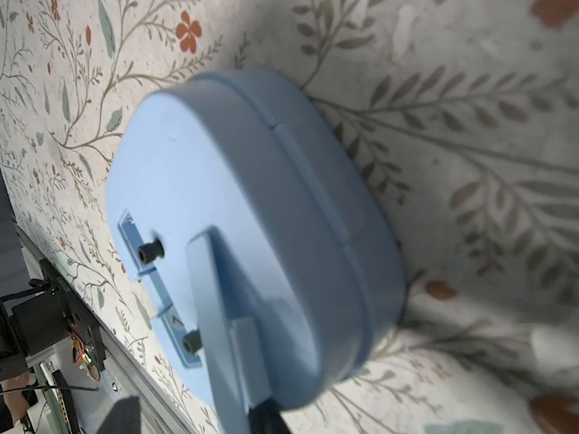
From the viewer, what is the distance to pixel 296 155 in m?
0.091

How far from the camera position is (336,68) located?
0.323ft

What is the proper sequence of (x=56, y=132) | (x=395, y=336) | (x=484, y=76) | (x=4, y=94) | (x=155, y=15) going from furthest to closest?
(x=4, y=94)
(x=56, y=132)
(x=155, y=15)
(x=395, y=336)
(x=484, y=76)

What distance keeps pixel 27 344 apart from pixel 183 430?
240 mm

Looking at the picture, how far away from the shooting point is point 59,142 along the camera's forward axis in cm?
26.0

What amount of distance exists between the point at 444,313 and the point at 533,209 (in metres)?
0.031

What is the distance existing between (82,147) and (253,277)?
208 millimetres

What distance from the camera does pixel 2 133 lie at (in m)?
0.401

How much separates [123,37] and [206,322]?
0.137 metres

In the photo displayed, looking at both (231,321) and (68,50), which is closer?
(231,321)

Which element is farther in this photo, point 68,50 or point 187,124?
point 68,50

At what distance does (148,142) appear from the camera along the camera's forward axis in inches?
3.85

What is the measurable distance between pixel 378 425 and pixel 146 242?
0.097 meters

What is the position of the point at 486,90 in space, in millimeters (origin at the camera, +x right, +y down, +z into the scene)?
(37, -23, 82)

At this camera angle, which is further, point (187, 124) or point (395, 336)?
point (395, 336)

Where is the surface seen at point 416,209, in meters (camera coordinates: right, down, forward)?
(0.030, -0.002, 0.099)

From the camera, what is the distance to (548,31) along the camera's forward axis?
75mm

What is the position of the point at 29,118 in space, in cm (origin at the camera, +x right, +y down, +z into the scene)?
(-25.5, -9.2, 30.0)

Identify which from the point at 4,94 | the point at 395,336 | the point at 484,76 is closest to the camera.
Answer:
the point at 484,76

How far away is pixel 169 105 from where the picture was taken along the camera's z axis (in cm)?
8.8

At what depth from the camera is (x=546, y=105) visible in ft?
0.256

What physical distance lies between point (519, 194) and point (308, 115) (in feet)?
0.155

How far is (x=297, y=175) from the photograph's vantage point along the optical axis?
90 millimetres
